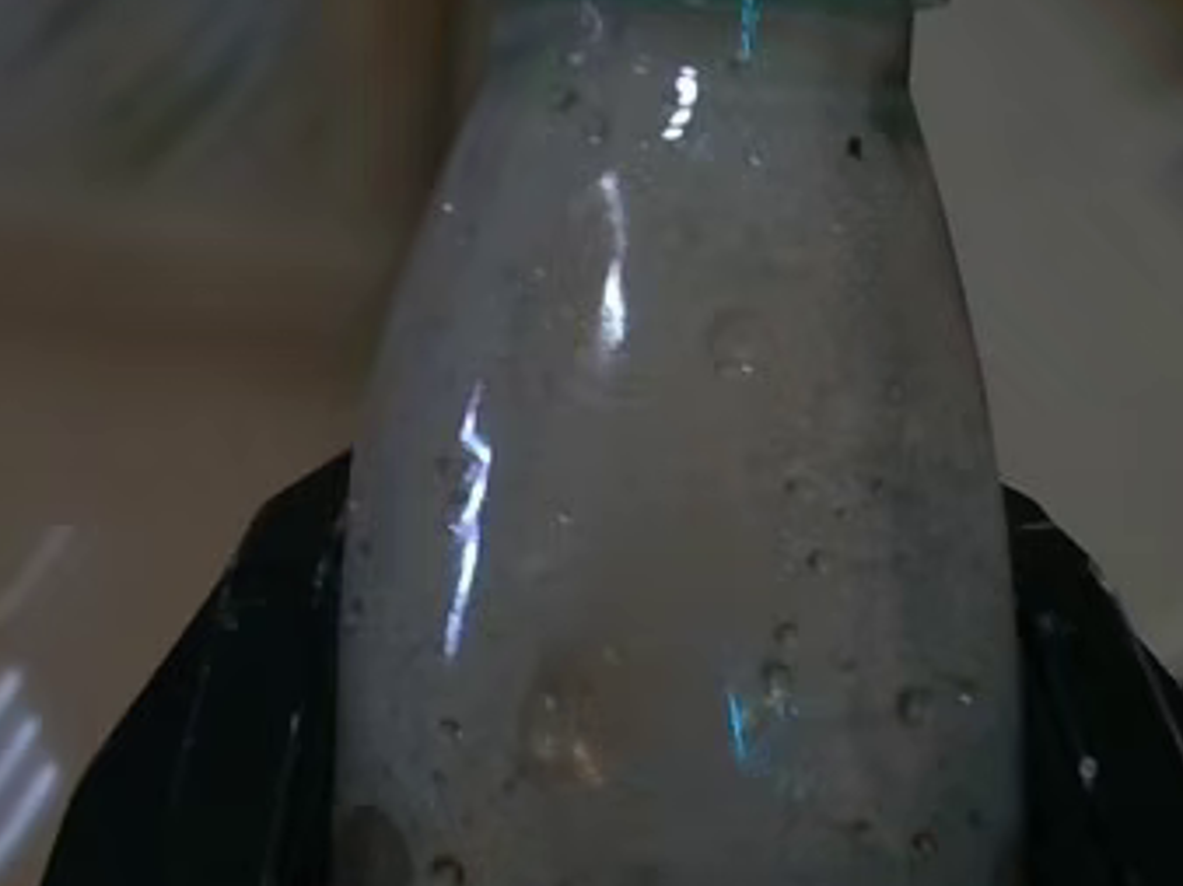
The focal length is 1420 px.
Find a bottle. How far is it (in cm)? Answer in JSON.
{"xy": [680, 709], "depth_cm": 6.7}
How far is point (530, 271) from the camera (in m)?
0.074
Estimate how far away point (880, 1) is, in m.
0.076
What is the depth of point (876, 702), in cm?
6.9
